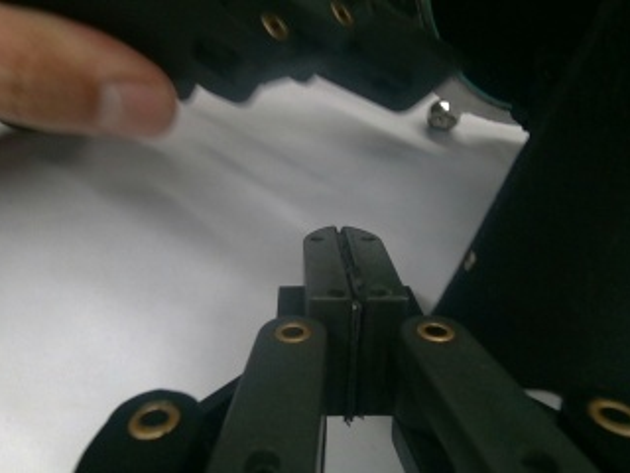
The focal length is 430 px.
<question>How far from the surface at (327, 127) is the surface at (54, 401) in millimeters? No need to be exact.</question>
<answer>127 millimeters</answer>
<question>Between the surface at (54, 401) and the surface at (422, 416), which is at greater depth?</question>
<answer>the surface at (54, 401)</answer>
<question>Depth estimate for the surface at (156, 255), please. Give it in millimeters. No need to be exact.</question>
<answer>133 millimeters</answer>
<question>what depth is the surface at (186, 353) at
Give it in millimeters. No need to be exact.</question>
<answer>115 millimeters</answer>
<question>Depth of the surface at (327, 127) from the viewer in millimeters? No need to be exact.</question>
<answer>168 millimeters</answer>
<question>What distance is the surface at (34, 48) from the camera at in millimeters? No need to be exact.</question>
<answer>82 millimeters</answer>
<question>Find the depth of the surface at (130, 369). Give it in millimeters. No need to be exact.</question>
<answer>112 millimeters</answer>
<question>Give the 3D distance separating the surface at (422, 416) and the surface at (156, 255). Give it in millimeters. No need to be exact.</question>
<answer>96 millimeters</answer>
